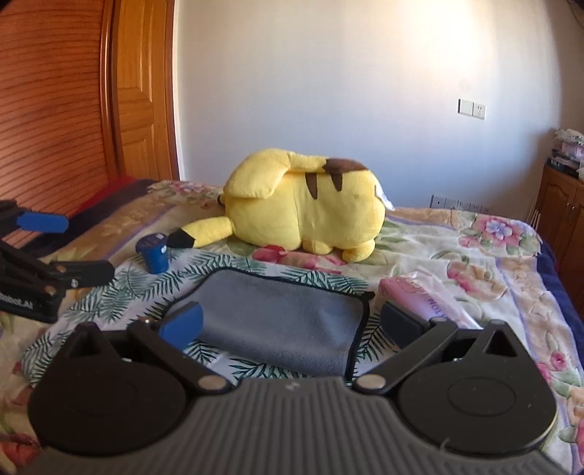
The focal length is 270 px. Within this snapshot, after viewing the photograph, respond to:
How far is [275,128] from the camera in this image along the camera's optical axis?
5.010ft

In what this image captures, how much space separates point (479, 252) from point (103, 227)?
3.393ft

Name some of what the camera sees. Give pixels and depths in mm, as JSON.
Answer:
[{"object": "wooden door", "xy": [142, 91], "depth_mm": 1300}, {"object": "small blue cup", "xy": [153, 252], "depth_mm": 467}]

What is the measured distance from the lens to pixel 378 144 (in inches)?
54.96

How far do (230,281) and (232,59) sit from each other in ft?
4.983

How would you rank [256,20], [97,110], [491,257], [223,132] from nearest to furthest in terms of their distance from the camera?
[491,257]
[97,110]
[256,20]
[223,132]

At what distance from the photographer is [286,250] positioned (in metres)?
0.615

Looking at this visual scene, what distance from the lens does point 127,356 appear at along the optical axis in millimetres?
77

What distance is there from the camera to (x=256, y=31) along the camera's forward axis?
1.255 m

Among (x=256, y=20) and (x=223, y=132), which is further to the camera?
(x=223, y=132)

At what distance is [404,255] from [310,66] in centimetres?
123.6

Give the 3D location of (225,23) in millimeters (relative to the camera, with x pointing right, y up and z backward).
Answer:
(-430, 1356, -1259)

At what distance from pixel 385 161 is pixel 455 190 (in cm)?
45.5

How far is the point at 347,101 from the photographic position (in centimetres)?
133.7

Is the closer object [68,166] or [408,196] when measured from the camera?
[68,166]

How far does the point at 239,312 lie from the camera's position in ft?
1.310

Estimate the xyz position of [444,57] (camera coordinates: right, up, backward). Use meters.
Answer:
(0.812, 0.978, -1.042)

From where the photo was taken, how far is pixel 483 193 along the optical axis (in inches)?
51.02
